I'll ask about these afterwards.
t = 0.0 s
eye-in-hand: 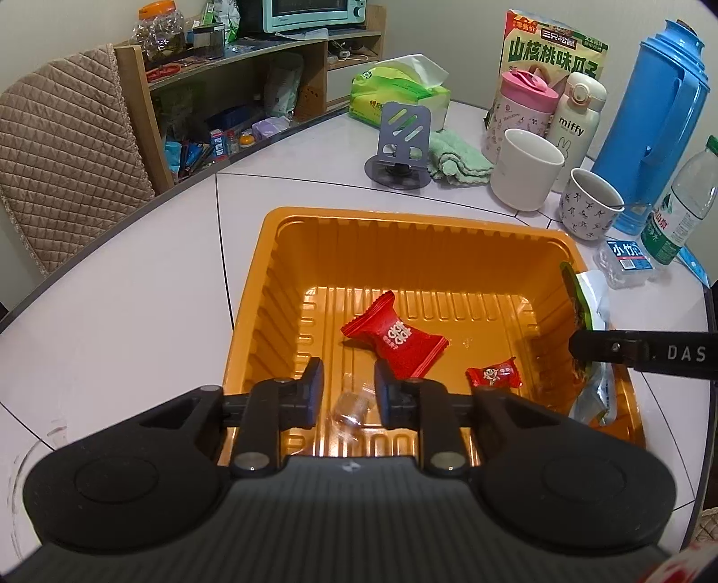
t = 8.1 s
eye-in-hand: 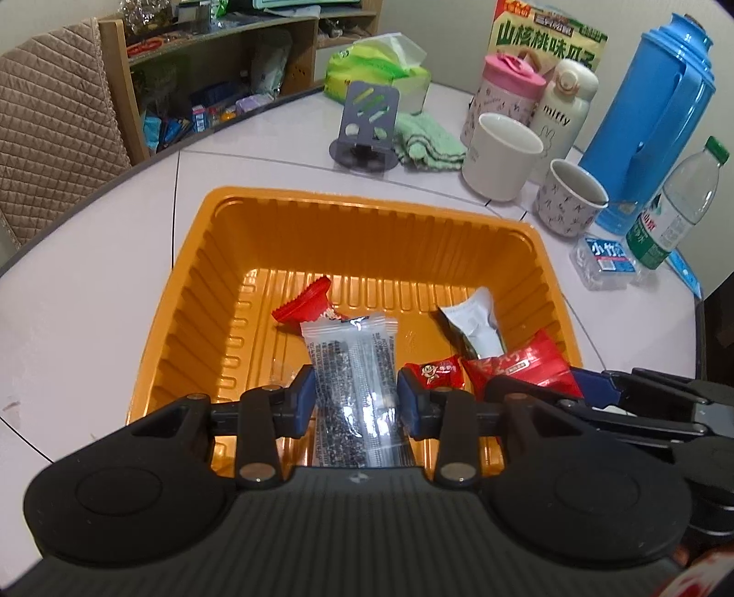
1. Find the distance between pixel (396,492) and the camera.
Approximately 0.055 m.
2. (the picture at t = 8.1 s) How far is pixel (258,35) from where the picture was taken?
0.919 m, roughly.
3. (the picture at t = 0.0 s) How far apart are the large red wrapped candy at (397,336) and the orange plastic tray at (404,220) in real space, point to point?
Just about 0.091 m.
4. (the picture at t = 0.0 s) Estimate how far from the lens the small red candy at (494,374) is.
Somewhere near 0.227 m.
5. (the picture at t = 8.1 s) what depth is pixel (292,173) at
Around 0.369 m.
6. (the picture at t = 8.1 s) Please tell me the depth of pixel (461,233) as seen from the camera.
Its depth is about 0.263 m.
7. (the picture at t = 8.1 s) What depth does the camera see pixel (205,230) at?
Around 0.218 m.
